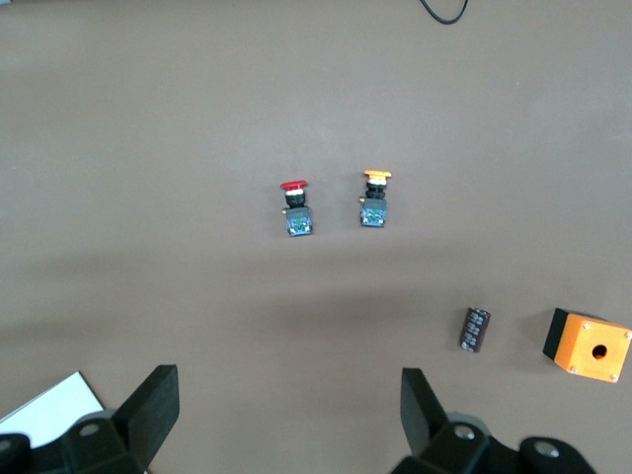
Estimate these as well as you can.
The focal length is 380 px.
**Question:** What's the distance from my viewpoint to the spot at (28, 349) (cm)?
**Answer:** Roughly 61 centimetres.

**Question:** From where this photo was taken, how far away is the spot at (87, 405) (cm)?
**Answer:** Roughly 59 centimetres.

**Question:** What depth does the camera see the spot at (532, 31) at (cm)?
**Answer:** Roughly 54 centimetres.

**Question:** From this vantage point, how far off is the spot at (426, 79) (cm)?
**Answer:** Roughly 55 centimetres.

**Question:** Checking: how far is the spot at (87, 405) from the spot at (426, 79) (cm)?
**Answer:** Roughly 72 centimetres.

**Question:** distance camera the spot at (475, 148)
[cm]
**Answer:** Roughly 56 centimetres.

